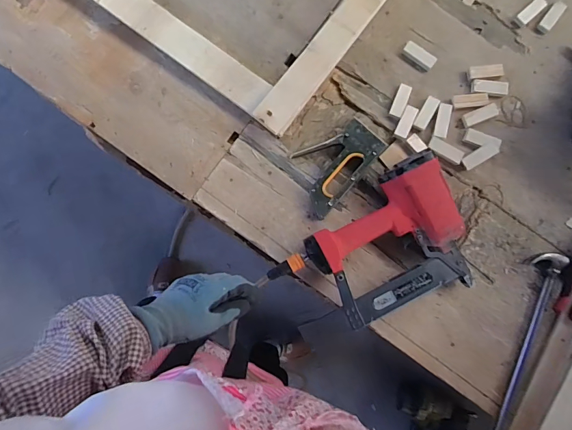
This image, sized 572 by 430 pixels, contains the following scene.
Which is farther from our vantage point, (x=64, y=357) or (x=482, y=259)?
(x=482, y=259)

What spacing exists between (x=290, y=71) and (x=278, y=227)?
26.8 cm

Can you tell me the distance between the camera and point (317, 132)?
0.720m

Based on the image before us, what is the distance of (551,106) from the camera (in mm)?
725

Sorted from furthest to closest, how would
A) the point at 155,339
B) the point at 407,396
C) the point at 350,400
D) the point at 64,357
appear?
the point at 350,400 > the point at 407,396 > the point at 155,339 > the point at 64,357

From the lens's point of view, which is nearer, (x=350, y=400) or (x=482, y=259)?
(x=482, y=259)

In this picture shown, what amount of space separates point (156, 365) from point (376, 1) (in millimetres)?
692

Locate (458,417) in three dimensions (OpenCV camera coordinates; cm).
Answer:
(53.2, 62.4, 120.6)

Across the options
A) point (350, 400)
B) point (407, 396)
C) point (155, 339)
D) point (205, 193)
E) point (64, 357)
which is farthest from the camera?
point (350, 400)

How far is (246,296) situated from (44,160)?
1139 millimetres

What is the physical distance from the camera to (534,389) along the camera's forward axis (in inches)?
26.28

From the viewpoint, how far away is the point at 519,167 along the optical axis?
2.343 ft

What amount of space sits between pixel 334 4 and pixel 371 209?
38.8 centimetres

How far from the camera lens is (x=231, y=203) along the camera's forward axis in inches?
27.16

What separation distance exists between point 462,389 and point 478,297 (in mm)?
161

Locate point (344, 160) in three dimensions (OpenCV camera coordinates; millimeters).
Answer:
(103, -96, 688)

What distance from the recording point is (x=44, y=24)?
0.709 meters

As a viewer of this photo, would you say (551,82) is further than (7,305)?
No

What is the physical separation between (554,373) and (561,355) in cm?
3.3

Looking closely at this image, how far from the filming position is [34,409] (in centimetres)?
31.1

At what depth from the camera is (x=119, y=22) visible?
707 millimetres

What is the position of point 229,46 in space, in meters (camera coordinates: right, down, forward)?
(-0.103, -0.309, 0.719)

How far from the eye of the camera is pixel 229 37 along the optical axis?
71.9cm
